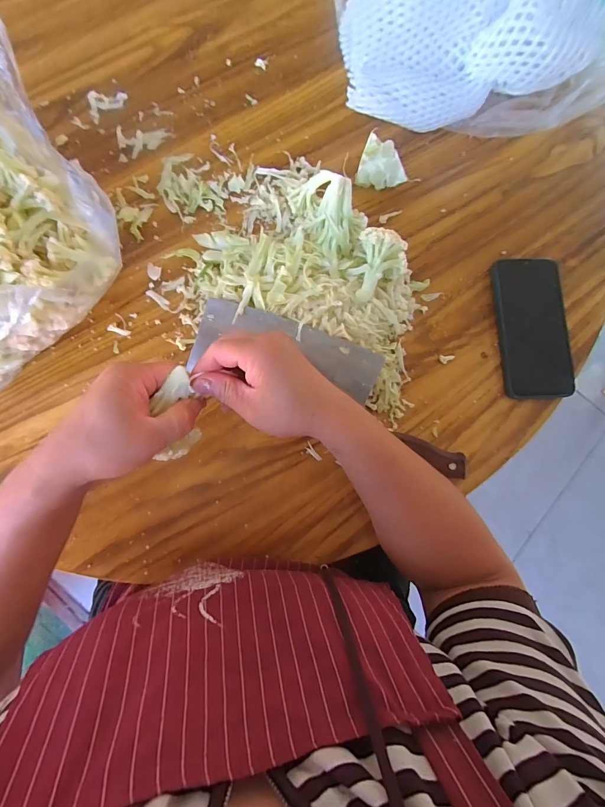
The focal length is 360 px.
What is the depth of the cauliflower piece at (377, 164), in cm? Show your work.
Edge pixels: (375, 132), (375, 189)
Real span parallel to the image plane ≈ 6.5 cm
Span in the image = 189 − 132 = 57 px
Distance = focal length × real span ÷ span in the image = 360 × 6.5 ÷ 57 = 41.1 cm
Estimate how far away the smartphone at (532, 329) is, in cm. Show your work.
Edge pixels: (522, 258), (540, 399)
Real span parallel to the image plane ≈ 15.7 cm
Span in the image = √((540 − 522)² + (399 − 258)²) = 142 px
Distance = focal length × real span ÷ span in the image = 360 × 15.7 ÷ 142 = 39.8 cm
